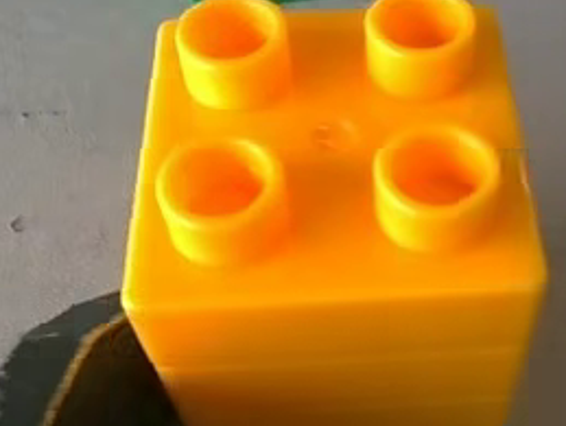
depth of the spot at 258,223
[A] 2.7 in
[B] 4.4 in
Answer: A
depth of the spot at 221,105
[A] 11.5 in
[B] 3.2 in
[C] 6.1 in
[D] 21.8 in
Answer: B
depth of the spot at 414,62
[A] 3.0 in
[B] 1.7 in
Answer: A
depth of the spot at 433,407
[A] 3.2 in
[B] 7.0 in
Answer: A
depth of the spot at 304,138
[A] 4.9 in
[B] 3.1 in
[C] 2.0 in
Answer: B
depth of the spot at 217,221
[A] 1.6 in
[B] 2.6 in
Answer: B
